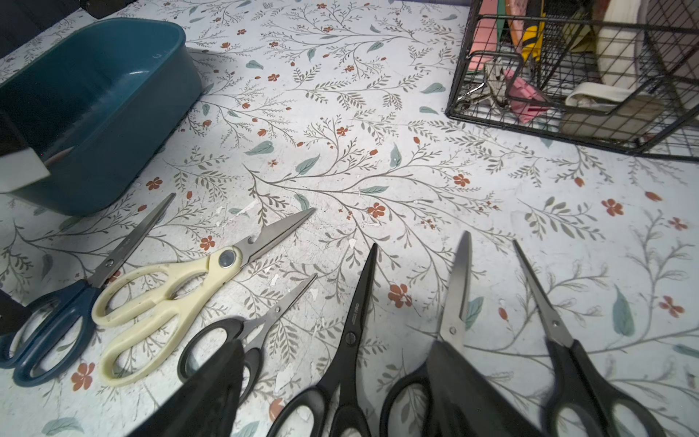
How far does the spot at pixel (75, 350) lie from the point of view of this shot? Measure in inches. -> 7.5
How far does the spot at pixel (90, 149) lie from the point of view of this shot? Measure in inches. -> 8.8
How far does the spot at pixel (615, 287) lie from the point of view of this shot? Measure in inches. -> 7.5
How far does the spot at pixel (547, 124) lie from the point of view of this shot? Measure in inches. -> 10.5
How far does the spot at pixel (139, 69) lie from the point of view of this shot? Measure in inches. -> 13.6
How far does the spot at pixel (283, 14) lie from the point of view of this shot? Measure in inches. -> 17.0
